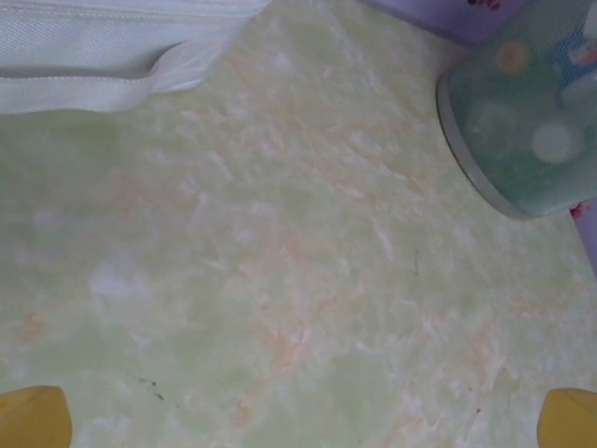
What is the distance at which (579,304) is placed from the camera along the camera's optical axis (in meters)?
0.570

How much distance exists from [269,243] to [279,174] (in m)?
0.060

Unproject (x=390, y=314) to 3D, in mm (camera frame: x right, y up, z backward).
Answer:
(73, -72, -374)

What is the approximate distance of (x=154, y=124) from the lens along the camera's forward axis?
311 millimetres

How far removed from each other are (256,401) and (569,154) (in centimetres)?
38.0

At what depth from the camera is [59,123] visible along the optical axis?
0.273m

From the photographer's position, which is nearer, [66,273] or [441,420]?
[66,273]

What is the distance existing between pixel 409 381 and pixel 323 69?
0.930 ft

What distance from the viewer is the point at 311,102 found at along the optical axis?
0.413 metres

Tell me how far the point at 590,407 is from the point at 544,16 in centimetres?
46.9

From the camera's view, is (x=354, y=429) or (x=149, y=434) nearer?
(x=149, y=434)

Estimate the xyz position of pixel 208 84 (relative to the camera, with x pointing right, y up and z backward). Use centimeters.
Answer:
(-6.6, 10.3, -35.2)

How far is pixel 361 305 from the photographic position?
0.360m

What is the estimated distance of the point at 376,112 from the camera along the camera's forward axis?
0.465m

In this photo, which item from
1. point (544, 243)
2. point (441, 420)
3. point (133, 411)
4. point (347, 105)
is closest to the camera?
point (133, 411)

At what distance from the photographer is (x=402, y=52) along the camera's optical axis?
54.2 centimetres

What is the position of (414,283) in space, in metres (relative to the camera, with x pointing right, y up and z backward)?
(0.100, -0.051, -0.404)

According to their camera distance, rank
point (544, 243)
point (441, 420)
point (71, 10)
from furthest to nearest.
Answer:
point (544, 243) > point (441, 420) > point (71, 10)

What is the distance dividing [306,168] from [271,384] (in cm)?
17.1

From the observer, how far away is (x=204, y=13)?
0.833ft

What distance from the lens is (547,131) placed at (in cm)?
45.4

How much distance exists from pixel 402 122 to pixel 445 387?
10.22 inches

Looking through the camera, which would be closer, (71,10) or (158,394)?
(71,10)
